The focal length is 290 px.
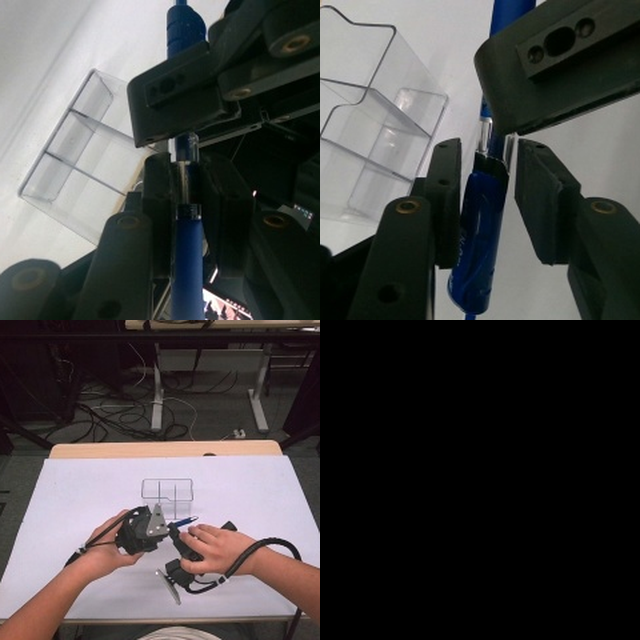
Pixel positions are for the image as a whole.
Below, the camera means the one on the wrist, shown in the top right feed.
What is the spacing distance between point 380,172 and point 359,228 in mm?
74

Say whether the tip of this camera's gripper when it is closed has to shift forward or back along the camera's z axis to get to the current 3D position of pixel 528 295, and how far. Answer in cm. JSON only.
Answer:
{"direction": "forward", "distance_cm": 7.7}

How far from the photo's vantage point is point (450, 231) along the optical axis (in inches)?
2.92

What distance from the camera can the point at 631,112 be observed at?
8.08 inches

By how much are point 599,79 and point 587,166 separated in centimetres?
15.5

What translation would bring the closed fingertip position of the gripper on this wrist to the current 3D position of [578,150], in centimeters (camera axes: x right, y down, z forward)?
(6.4, -0.9, 9.7)

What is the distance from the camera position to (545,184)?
0.256ft

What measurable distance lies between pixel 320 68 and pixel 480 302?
190mm

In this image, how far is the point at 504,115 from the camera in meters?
0.071

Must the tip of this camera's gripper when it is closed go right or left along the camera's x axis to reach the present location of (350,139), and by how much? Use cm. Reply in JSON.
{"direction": "left", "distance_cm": 8.3}

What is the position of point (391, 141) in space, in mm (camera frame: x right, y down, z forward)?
(-63, -13, 203)

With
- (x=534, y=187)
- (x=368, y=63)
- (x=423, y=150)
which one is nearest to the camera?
(x=534, y=187)

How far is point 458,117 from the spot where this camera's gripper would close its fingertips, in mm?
144

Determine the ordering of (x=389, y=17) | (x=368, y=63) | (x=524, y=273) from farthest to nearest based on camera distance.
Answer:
1. (x=389, y=17)
2. (x=368, y=63)
3. (x=524, y=273)

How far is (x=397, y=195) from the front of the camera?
0.749ft

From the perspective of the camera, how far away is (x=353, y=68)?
21.4cm

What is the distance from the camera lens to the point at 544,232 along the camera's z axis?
7.8 cm

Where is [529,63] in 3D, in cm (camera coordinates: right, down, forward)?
(1.1, -2.1, 6.2)

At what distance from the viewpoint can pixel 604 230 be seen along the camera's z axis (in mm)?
59

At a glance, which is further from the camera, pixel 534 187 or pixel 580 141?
pixel 580 141

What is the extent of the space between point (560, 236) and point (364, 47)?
0.647 feet

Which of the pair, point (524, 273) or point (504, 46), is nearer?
point (504, 46)

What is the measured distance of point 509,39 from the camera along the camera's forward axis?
67mm

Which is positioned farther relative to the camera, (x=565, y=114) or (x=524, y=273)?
(x=524, y=273)

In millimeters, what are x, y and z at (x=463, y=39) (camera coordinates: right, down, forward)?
(-16, -115, 275)
